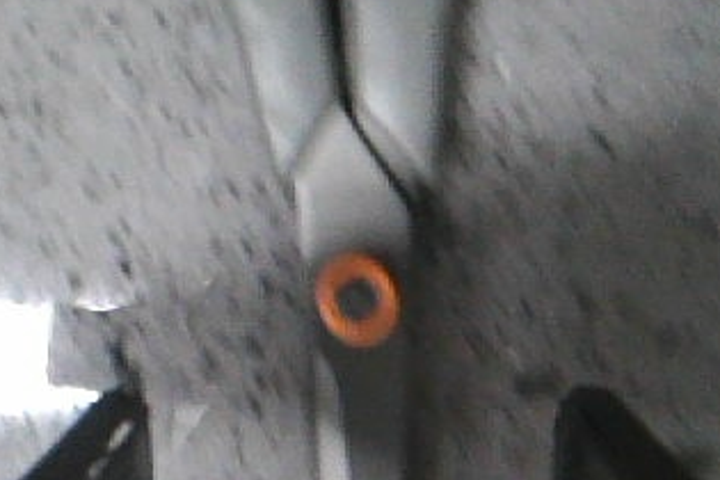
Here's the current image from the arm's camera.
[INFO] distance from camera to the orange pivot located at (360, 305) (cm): 15
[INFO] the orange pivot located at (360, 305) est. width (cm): 1
